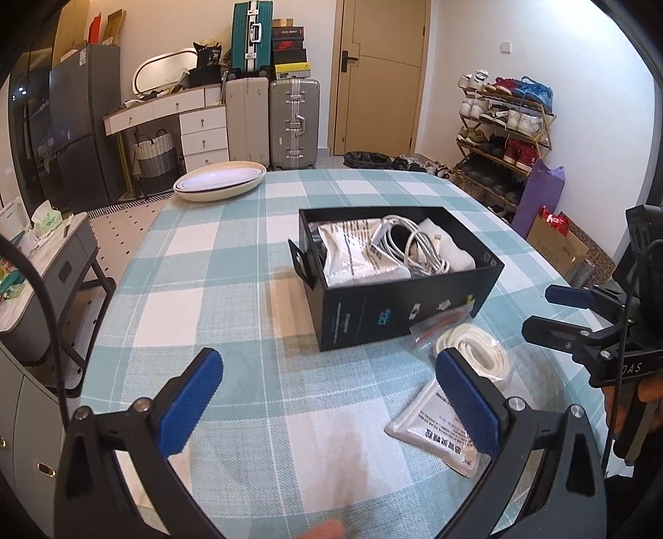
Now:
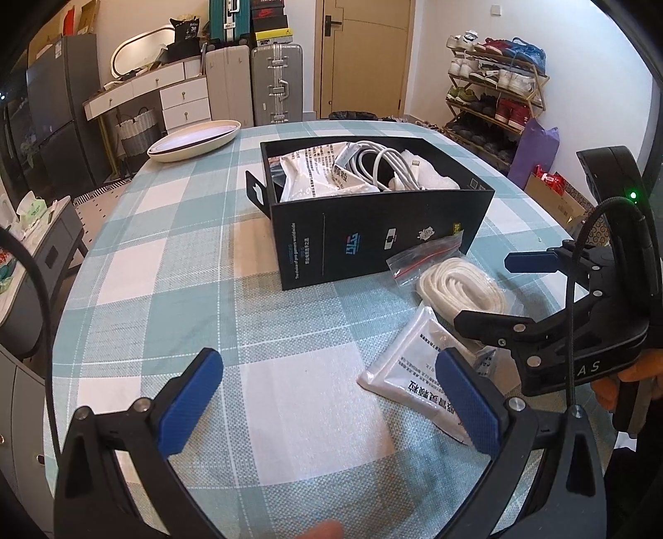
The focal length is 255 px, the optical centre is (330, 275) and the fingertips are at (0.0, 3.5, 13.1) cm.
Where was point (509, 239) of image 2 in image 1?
[514, 298]
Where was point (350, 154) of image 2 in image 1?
[383, 231]
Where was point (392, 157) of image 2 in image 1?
[420, 236]
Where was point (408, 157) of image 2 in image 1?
[431, 229]
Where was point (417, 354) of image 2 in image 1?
[433, 408]
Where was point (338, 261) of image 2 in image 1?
[370, 330]
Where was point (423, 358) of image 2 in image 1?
[438, 411]
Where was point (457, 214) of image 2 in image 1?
[471, 288]
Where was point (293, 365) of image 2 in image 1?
[331, 416]
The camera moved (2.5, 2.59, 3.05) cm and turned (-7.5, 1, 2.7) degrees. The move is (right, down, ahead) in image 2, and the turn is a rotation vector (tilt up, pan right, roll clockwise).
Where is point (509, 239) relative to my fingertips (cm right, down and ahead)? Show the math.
In image 1: (514, 298)
Lens distortion: too large to triangulate
Depth by eye ≈ 25.0 cm
Right of the camera ≈ 21.6 cm
Down from the camera ≈ -4.4 cm
From the fingertips = (right, down, depth) - fingertips = (21.6, -4.4, 25.0) - (0.0, 3.5, 13.1) = (21.6, -7.9, 11.9) cm
If I closed now, would that point be between the fingertips? no
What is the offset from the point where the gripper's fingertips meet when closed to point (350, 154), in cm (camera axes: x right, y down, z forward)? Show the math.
In image 1: (383, 231)
Lens distortion: too large to triangulate
Depth by eye ≈ 18.6 cm
Right of the camera ≈ 1.6 cm
Down from the camera ≈ -9.6 cm
From the fingertips = (right, down, depth) - fingertips = (1.6, -9.6, 18.6) - (0.0, 3.5, 13.1) = (1.6, -13.1, 5.5) cm
If I closed now, would that point be between the fingertips? no
